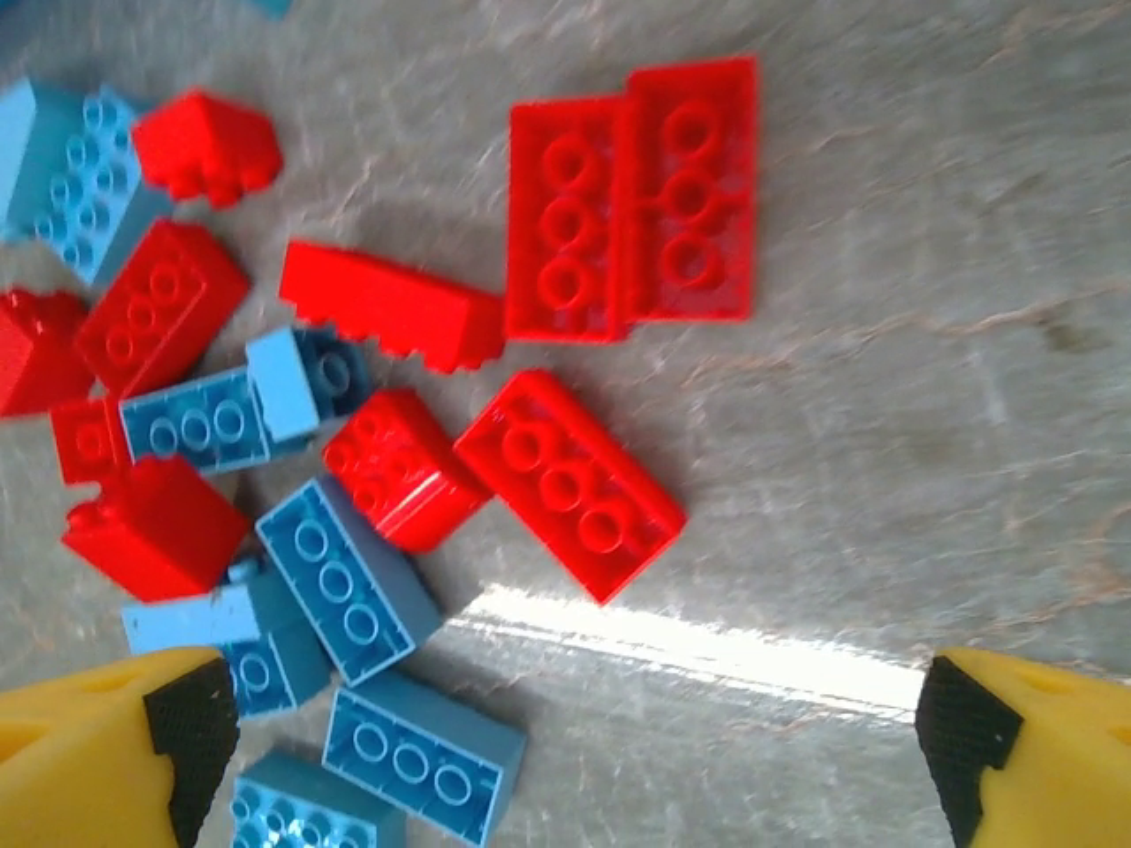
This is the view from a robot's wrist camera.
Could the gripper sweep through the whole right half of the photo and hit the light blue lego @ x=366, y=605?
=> no
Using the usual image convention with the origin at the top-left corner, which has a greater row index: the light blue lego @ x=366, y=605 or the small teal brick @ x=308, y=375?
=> the light blue lego
